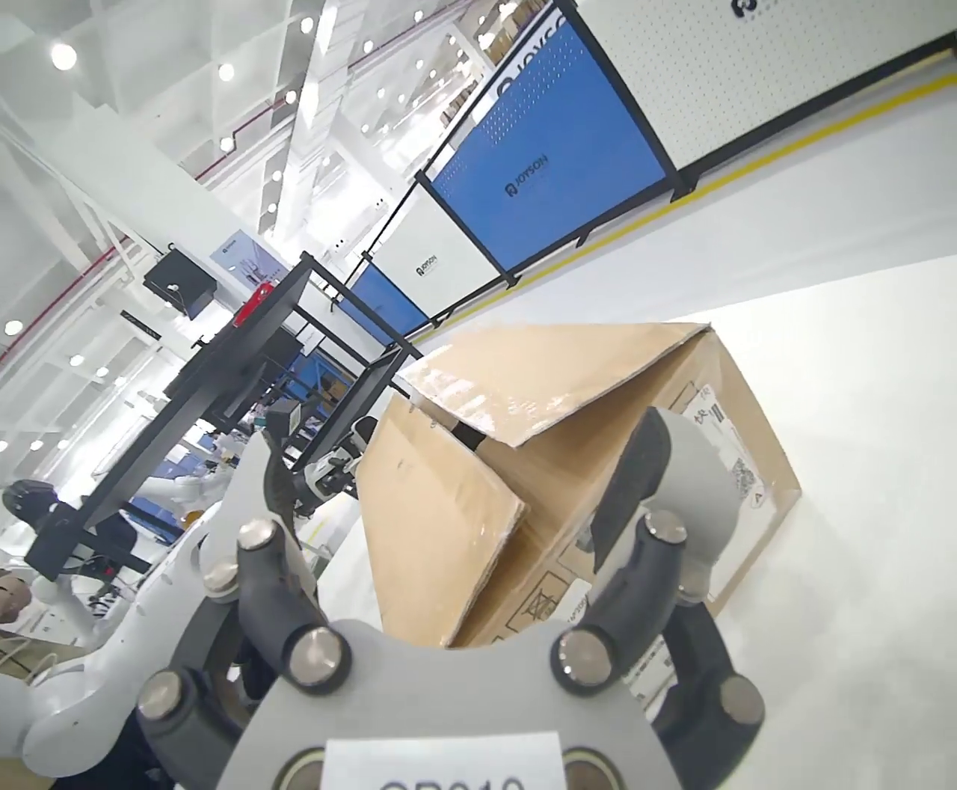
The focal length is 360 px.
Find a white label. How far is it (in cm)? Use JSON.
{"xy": [496, 761], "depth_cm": 4.8}
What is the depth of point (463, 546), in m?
0.190
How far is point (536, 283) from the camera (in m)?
2.843
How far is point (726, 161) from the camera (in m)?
1.827
